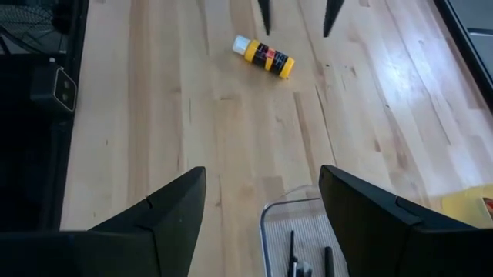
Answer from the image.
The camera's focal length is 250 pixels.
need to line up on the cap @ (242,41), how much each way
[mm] left 17, up 56
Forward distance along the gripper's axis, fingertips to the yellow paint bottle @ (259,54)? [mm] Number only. 319
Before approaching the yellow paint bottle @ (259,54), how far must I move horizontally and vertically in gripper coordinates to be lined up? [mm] right 9, up 38
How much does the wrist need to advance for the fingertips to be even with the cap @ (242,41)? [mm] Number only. 330
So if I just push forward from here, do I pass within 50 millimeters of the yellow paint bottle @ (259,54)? Yes
